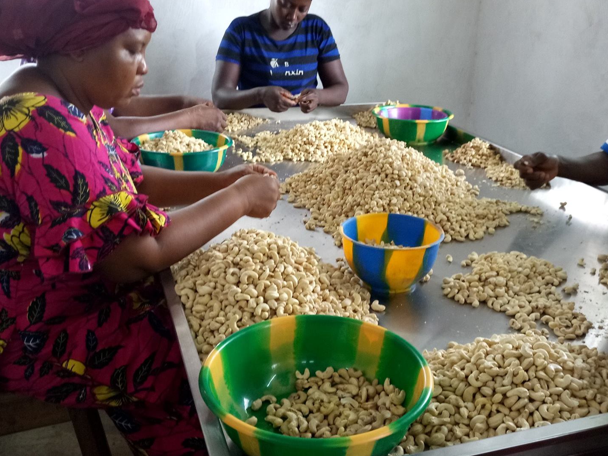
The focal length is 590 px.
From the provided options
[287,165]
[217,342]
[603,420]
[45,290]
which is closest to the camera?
[603,420]

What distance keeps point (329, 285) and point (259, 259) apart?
16 centimetres

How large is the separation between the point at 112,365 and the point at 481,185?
53.3 inches

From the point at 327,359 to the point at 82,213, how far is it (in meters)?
0.53

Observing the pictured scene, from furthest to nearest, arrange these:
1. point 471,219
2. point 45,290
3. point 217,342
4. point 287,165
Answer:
1. point 287,165
2. point 471,219
3. point 45,290
4. point 217,342

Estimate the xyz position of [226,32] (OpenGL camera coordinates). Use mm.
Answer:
(-439, 1116, -3404)

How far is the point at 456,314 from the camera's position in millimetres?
1279

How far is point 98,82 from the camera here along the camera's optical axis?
51.6 inches

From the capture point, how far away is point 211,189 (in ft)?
5.73

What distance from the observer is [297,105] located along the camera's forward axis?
323cm

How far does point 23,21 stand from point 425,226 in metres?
0.99

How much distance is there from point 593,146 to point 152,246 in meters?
3.08

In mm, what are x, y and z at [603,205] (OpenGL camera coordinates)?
(924, 70, -1812)

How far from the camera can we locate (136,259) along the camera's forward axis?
122 centimetres

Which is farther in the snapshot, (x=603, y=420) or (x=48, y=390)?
(x=48, y=390)

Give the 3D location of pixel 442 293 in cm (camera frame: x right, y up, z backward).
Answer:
(32, -15, -136)

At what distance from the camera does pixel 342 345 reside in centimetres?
103

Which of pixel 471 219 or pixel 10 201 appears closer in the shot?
pixel 10 201

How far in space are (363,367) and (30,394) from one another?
2.89 ft

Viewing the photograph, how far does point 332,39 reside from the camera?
3656mm

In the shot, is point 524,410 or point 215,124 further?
point 215,124

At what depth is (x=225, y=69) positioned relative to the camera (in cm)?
333

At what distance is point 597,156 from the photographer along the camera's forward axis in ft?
7.55
